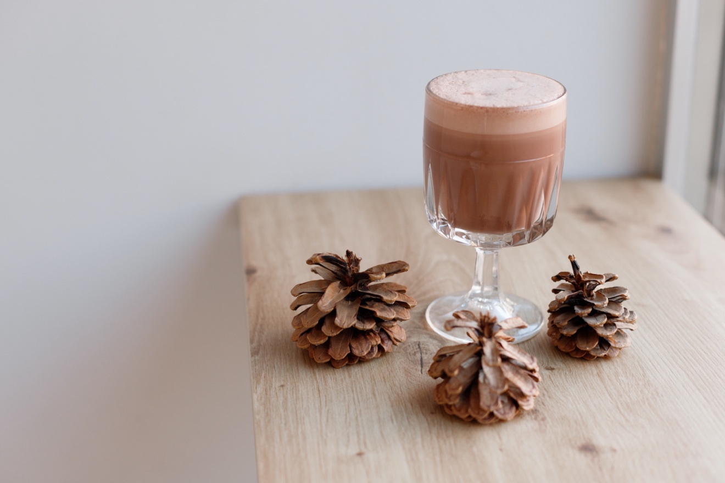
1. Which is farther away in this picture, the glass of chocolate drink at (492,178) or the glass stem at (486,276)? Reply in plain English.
Checking the glass of chocolate drink at (492,178) against the glass stem at (486,276), the farther from the camera turns out to be the glass stem.
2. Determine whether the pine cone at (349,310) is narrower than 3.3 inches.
yes
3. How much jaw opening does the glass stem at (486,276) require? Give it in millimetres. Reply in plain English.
The glass stem at (486,276) measures 14 millimetres across.
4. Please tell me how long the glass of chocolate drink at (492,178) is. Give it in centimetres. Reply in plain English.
Taking its longest dimension, the glass of chocolate drink at (492,178) measures about 14.4 centimetres.
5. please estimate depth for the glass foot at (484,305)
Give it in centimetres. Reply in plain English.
The depth of the glass foot at (484,305) is 60.2 centimetres.
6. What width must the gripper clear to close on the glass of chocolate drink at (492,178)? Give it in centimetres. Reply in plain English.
The estimated width of the glass of chocolate drink at (492,178) is 7.1 centimetres.
